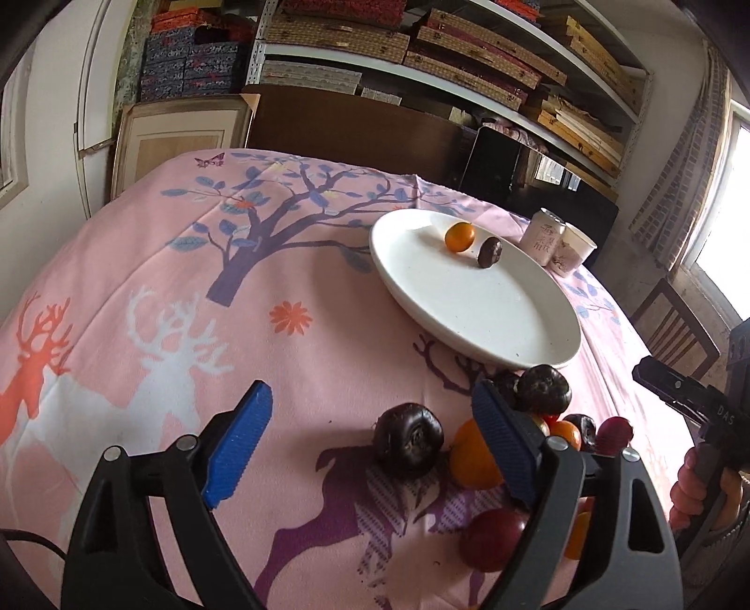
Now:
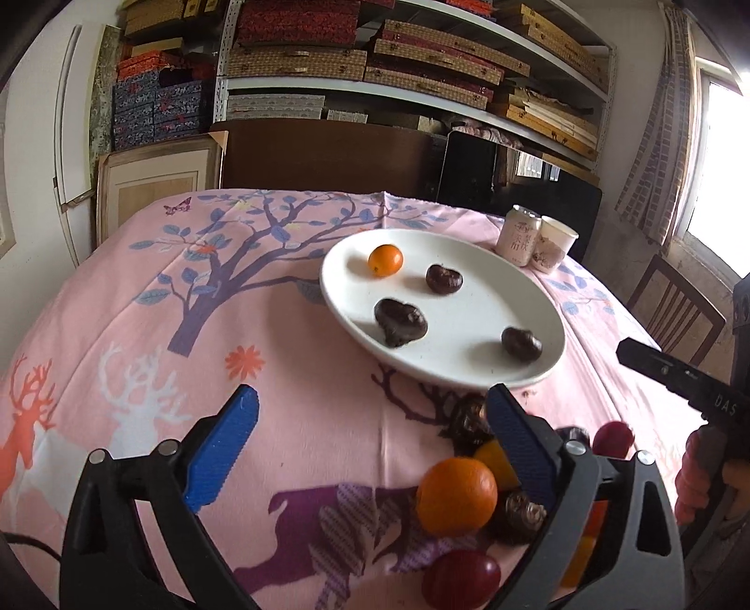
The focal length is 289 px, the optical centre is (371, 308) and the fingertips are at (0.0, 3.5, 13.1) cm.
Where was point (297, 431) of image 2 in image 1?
[344, 390]
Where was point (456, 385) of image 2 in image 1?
[492, 358]
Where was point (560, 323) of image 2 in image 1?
[577, 324]
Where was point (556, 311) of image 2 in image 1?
[574, 313]
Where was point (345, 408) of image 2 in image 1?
[389, 372]
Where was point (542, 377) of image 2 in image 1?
[558, 366]
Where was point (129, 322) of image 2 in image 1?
[162, 266]
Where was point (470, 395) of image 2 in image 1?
[501, 372]
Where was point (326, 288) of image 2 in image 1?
[377, 255]
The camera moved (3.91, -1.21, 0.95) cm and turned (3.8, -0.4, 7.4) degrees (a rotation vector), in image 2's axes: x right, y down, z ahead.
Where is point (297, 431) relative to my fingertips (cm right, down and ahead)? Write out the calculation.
In image 1: (344, 390)
Lens distortion: too large to triangulate
Depth by eye ≈ 16.7 cm
Right of the camera ≈ -4.7 cm
Down from the camera ≈ 7.7 cm
From the fingertips = (right, down, depth) − fingertips = (-4.7, 7.7, 16.7) − (0.0, 3.5, 13.1) = (-4.7, 4.2, 3.6) cm
Between the fingers? no
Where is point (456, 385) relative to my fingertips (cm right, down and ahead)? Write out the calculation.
In image 1: (492, 358)
Lens distortion: too large to triangulate
Depth by eye ≈ 17.6 cm
Right of the camera ≈ 5.5 cm
Down from the camera ≈ 4.9 cm
From the fingertips = (right, down, depth) − fingertips = (5.5, 4.9, 17.6) − (0.0, 3.5, 13.1) = (5.5, 1.4, 4.5) cm
Between the fingers? no
